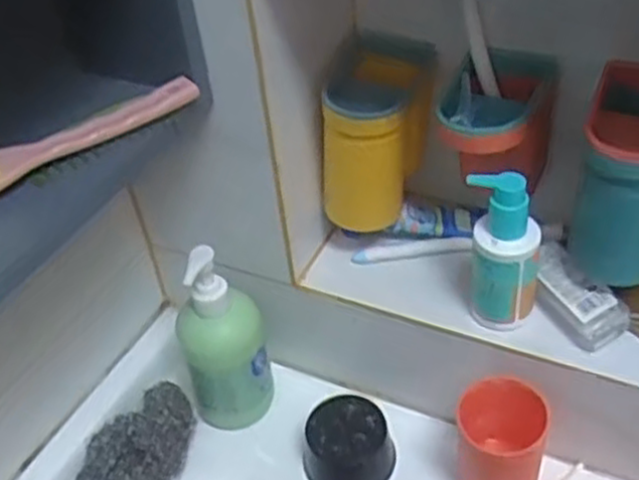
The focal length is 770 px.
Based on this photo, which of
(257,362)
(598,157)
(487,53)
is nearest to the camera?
(598,157)

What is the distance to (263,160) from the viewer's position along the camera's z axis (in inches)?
23.27

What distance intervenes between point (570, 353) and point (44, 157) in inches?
15.44

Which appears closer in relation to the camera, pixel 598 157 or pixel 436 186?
pixel 598 157

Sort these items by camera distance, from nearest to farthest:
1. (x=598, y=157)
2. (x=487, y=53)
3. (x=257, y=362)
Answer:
(x=598, y=157), (x=487, y=53), (x=257, y=362)

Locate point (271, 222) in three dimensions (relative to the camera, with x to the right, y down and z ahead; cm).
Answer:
(-4.0, -1.4, 64.0)

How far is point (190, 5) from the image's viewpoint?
0.508 meters

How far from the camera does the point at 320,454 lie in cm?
62.1

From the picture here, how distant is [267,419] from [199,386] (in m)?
0.080

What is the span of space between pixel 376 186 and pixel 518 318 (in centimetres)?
15.1

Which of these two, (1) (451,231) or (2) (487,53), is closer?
(2) (487,53)

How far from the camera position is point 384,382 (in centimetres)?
71.1

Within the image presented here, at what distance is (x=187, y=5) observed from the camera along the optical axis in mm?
508

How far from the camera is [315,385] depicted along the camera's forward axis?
71.3cm

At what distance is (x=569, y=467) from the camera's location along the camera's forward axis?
2.087ft

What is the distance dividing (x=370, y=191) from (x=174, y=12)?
205 mm

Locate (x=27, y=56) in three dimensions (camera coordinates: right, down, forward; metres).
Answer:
(-0.214, -0.134, 0.570)

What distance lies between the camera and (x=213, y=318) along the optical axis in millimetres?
628

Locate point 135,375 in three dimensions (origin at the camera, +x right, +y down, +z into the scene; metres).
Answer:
(-0.164, 0.121, 0.695)

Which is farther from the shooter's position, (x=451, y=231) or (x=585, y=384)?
(x=451, y=231)

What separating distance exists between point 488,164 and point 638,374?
18.8 cm

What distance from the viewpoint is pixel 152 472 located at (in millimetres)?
629

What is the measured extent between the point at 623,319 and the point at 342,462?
0.244 metres
